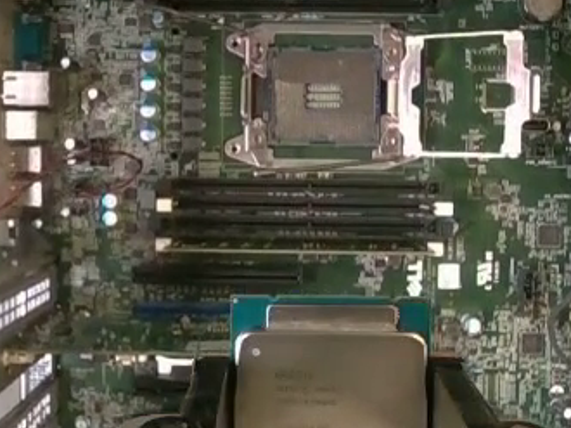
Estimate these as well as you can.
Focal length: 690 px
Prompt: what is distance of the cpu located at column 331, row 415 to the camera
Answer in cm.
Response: It's 15.8 cm away.

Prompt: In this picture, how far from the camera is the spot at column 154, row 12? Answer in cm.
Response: That's 35.3 cm.

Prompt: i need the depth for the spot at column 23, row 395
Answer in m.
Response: Looks like 0.332 m.

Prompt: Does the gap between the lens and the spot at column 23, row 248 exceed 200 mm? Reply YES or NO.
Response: YES

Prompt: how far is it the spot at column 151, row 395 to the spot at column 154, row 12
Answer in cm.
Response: roughly 20.5 cm

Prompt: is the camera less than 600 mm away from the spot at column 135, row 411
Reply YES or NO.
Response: YES

